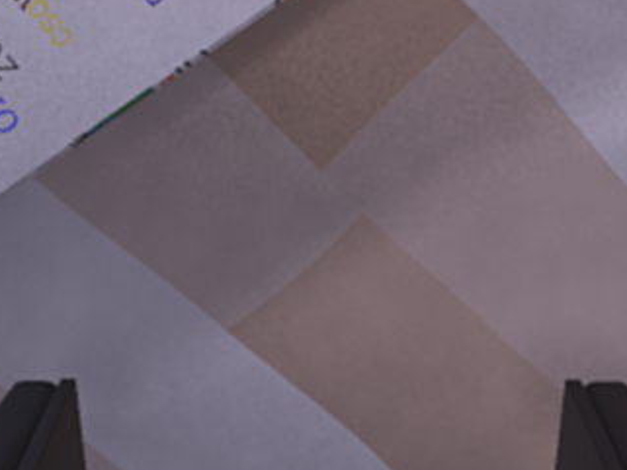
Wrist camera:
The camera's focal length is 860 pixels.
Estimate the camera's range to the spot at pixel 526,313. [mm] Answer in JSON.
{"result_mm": 179}
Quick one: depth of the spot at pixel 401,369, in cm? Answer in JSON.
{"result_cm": 18.4}
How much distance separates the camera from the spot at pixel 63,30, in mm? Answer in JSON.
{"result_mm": 110}
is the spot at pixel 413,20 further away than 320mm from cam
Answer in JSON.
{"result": false}
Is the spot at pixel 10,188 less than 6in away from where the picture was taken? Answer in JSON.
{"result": true}
